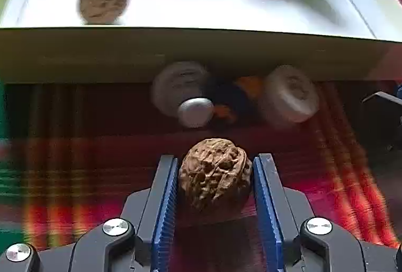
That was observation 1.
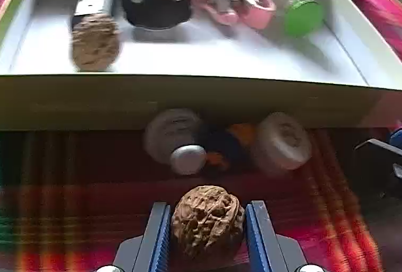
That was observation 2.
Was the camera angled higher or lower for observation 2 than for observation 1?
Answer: higher
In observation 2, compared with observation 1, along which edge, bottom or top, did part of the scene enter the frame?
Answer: top
